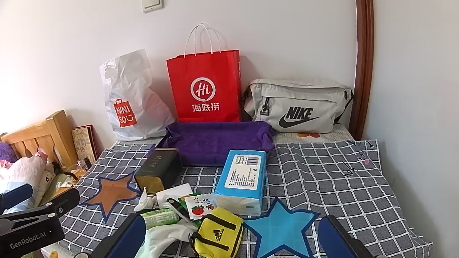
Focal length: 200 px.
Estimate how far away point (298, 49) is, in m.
0.660
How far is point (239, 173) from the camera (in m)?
0.432
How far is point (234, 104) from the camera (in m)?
0.675
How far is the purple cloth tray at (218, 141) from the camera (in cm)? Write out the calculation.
True size ≈ 35.8 cm
Opposite edges: (158, 144), (273, 143)
Size in the image = √((273 - 158)² + (144 - 143)²) = 115 px
Depth = focal length · true size / size in the image = 200 · 35.8 / 115 = 62.3 cm
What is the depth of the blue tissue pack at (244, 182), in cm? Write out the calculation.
True size ≈ 9.2 cm
Opposite edges: (219, 180), (263, 184)
Size in the image = √((263 - 219)² + (184 - 180)²) = 44 px
Depth = focal length · true size / size in the image = 200 · 9.2 / 44 = 41.8 cm
